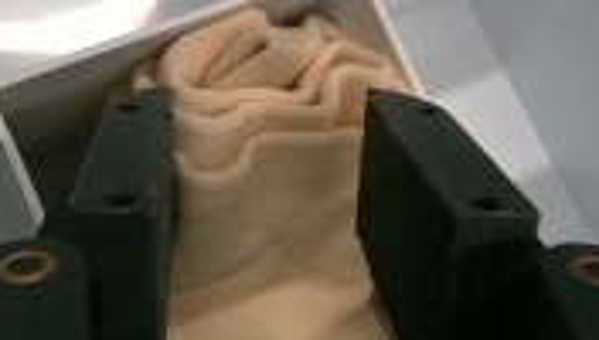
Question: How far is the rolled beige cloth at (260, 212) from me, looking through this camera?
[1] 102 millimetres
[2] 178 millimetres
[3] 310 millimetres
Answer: [1]

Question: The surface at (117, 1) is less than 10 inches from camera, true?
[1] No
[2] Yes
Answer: [2]

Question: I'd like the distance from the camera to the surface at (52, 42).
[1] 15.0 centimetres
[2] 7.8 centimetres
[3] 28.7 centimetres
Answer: [1]

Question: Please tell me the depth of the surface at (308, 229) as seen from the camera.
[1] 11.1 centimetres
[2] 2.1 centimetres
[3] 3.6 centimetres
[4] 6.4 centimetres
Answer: [1]

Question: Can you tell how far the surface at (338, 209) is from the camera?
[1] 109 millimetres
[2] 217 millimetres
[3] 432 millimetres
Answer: [1]

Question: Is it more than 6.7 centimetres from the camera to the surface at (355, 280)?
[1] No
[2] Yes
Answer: [2]

